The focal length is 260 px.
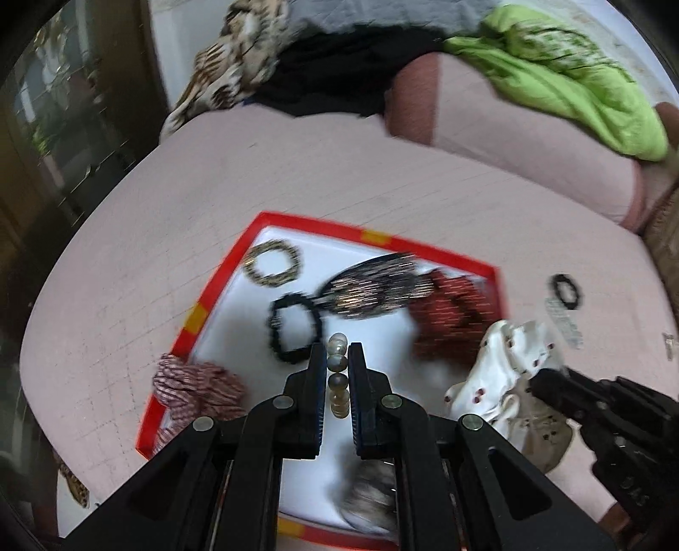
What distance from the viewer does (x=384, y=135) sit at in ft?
1.515

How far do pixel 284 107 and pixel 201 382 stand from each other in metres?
0.573

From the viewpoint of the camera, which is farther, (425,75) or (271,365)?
(425,75)

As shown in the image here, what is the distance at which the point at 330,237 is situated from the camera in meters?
0.270

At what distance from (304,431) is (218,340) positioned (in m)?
0.163

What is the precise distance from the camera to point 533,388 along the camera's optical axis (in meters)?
0.104

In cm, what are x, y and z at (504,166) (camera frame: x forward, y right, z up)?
(44.7, 36.6, 25.8)

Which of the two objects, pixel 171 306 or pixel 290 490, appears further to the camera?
pixel 171 306

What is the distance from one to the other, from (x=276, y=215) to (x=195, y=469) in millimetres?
254

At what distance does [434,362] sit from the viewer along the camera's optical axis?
202 millimetres

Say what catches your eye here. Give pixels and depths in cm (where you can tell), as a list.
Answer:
- red-rimmed tray (373, 238): 25.8 cm
- pearl bracelet (337, 369)

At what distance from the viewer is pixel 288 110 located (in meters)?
0.478

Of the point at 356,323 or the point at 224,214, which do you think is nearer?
the point at 356,323

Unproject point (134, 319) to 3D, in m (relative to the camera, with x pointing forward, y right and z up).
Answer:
(0.218, -0.220, -0.039)

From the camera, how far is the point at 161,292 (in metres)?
0.239

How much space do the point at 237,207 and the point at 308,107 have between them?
0.331 m

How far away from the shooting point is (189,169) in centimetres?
38.1

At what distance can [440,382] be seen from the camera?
0.629 feet
